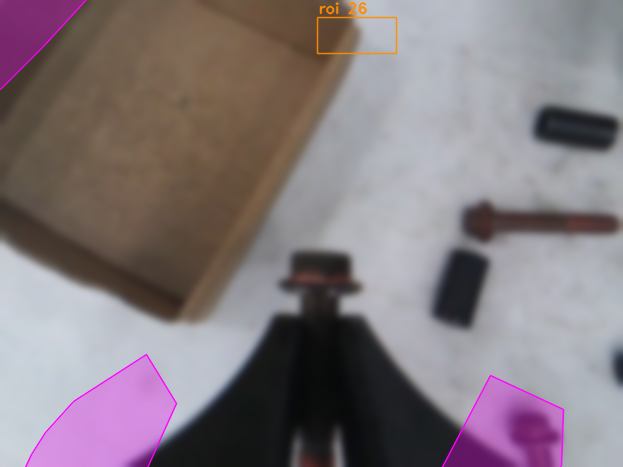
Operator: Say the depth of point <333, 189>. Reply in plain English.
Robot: It's 24.2 cm away.
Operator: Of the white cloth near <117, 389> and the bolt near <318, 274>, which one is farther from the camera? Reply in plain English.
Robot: Probably the white cloth.
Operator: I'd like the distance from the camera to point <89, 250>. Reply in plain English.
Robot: Point <89, 250> sits about 23.3 cm away.
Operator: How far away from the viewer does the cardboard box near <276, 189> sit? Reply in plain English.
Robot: The cardboard box near <276, 189> sits about 21.9 cm away.
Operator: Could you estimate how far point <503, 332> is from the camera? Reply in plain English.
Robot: I'd estimate 22.6 cm.
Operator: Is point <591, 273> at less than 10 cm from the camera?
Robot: no
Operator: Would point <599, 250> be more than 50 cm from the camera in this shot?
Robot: no
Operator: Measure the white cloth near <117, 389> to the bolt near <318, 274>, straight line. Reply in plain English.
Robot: About 15.8 cm, straight-line.
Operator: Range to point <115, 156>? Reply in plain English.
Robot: Around 24.5 cm.
